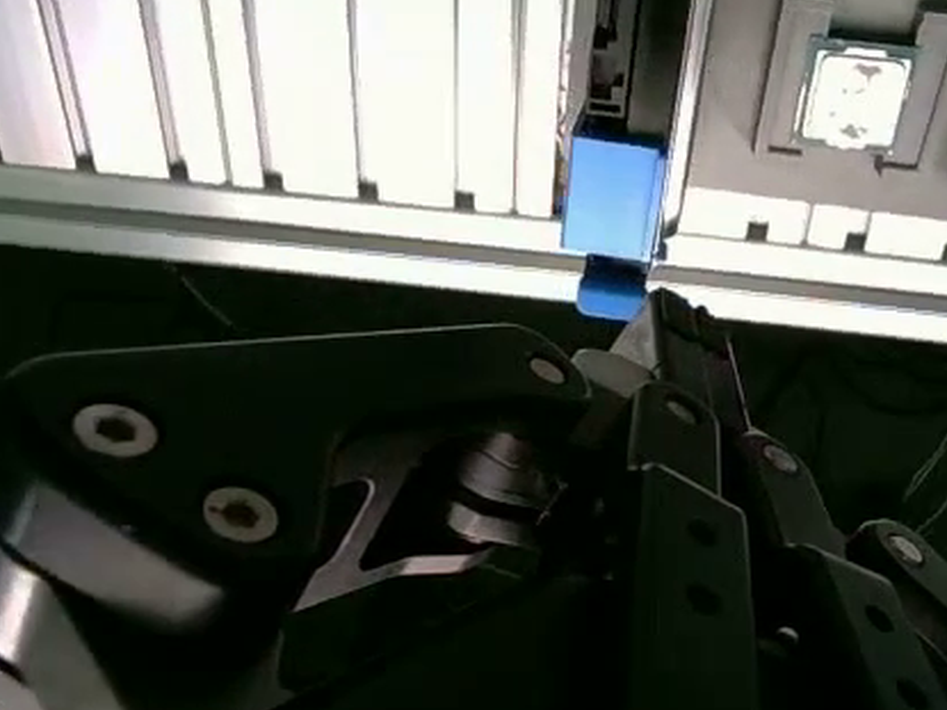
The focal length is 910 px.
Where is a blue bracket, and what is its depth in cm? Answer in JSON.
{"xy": [617, 176], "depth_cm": 19.3}
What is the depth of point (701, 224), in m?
0.363
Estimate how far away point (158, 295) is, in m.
1.355
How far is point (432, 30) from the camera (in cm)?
33.0
